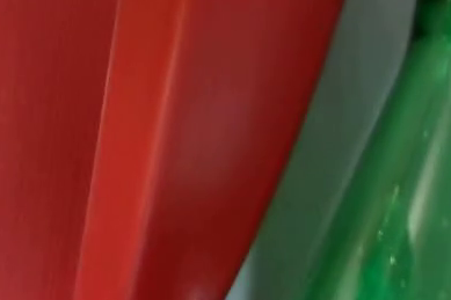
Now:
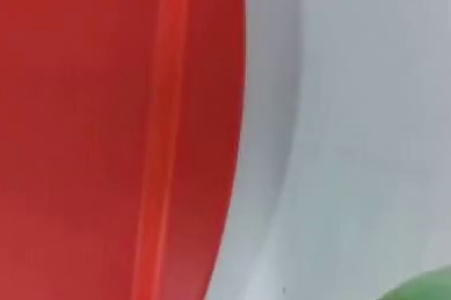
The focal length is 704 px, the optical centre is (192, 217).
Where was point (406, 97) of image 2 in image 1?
out of view
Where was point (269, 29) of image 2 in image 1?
out of view
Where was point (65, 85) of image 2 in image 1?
out of view
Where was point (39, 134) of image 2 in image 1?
out of view
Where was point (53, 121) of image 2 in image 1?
out of view
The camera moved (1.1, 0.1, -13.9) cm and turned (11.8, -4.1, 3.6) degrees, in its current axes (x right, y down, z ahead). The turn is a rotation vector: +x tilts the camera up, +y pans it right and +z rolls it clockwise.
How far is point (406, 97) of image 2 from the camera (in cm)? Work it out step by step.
In image 1: out of view, so can't triangulate
Depth by eye ≈ 26.2 cm
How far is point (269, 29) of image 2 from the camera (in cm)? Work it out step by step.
In image 1: out of view, so can't triangulate
Depth by eye ≈ 26.7 cm
